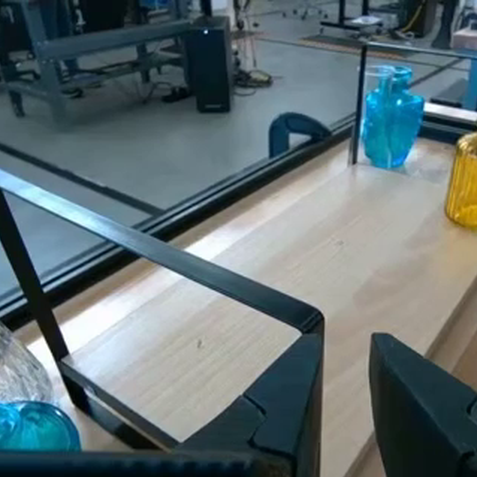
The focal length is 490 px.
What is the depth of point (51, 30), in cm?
327.0
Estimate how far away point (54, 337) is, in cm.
30.8
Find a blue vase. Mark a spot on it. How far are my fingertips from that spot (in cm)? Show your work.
Where the fingertips would meet: pixel (351, 358), depth ≈ 11.0 cm
Blue vase: pixel (391, 105), depth ≈ 63.0 cm
Ahead = object depth - fingertip depth = 63.0 - 11.0 = 52.0 cm
Right of the fingertips ≈ 10.0 cm
Down from the fingertips ≈ -23.8 cm
Straight-line distance = sqrt(ahead^2 + right^2 + down^2) = sqrt(52.0^2 + 10.0^2 + (-23.8)^2) = 58.1 cm
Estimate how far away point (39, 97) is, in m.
3.493
